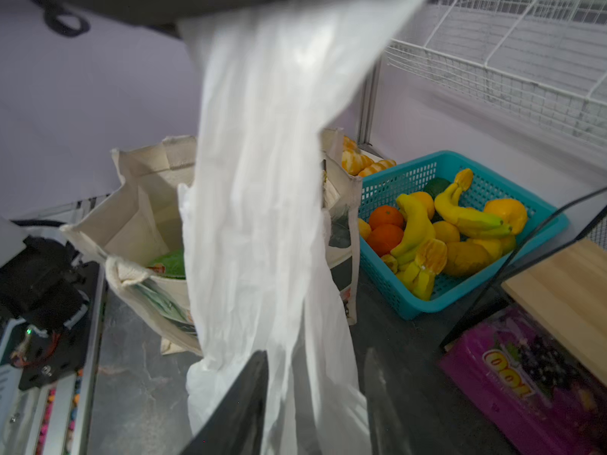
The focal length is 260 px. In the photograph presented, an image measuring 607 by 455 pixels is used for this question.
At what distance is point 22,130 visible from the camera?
52.1 cm

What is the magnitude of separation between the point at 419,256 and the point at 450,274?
146mm

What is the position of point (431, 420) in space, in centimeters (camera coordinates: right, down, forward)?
(16.2, 22.8, 32.2)

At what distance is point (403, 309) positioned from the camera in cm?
38.7

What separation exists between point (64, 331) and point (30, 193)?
0.359 metres

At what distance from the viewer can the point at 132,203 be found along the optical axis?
0.868 ft

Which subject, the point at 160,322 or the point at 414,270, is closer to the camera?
the point at 160,322

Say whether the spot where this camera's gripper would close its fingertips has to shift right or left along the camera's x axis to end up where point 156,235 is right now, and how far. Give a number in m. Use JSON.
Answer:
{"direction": "left", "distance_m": 0.181}

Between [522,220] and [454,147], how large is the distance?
21.7cm

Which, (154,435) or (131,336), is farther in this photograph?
(131,336)

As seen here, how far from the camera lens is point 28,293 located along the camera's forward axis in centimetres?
34.2

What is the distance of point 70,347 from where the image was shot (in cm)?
40.3

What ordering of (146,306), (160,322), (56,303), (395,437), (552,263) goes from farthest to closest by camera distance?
(56,303) > (552,263) > (160,322) > (146,306) > (395,437)

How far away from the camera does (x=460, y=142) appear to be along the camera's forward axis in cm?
55.1

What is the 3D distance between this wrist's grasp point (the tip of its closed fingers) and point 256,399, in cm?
2.5

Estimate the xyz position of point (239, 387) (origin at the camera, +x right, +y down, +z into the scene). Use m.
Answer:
(-0.018, 0.042, 0.075)

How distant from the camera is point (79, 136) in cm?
56.1

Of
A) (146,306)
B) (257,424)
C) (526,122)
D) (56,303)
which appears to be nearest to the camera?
(257,424)

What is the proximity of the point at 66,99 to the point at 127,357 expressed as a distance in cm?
47.8

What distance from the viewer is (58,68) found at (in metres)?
0.485

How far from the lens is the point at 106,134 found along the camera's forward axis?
575mm

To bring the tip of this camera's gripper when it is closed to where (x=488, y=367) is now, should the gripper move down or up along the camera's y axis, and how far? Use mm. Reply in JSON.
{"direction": "down", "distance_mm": 102}

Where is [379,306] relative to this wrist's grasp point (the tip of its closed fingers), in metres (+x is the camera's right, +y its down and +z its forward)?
(0.126, 0.077, 0.333)

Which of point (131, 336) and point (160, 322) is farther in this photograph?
point (131, 336)

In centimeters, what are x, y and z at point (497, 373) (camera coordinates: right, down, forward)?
(22.2, 15.6, 28.5)

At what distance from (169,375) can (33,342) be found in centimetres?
22.3

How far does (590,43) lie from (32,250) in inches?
30.88
